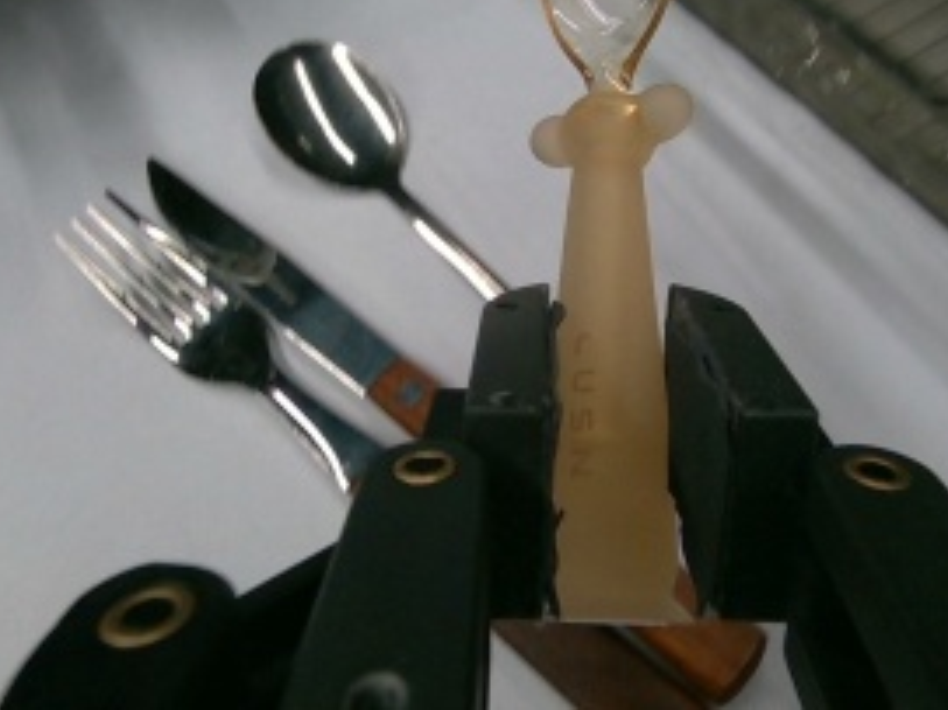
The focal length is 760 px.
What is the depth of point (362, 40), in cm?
24.9
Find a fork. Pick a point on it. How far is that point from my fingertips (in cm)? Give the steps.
Where the fingertips would meet: pixel (591, 334), depth ~ 11.2 cm
Fork: pixel (201, 327), depth ~ 19.3 cm
Ahead = object depth - fingertip depth = 19.3 - 11.2 = 8.1 cm
Right of the fingertips ~ -9.3 cm
Down from the fingertips ~ 0.3 cm
Straight-line distance = sqrt(ahead**2 + right**2 + down**2) = sqrt(8.1**2 + (-9.3)**2 + 0.3**2) = 12.3 cm
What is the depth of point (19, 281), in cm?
21.3
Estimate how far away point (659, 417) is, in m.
0.08
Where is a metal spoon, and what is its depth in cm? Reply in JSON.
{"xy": [334, 120], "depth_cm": 21.0}
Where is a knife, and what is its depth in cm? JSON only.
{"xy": [708, 648], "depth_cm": 13.8}
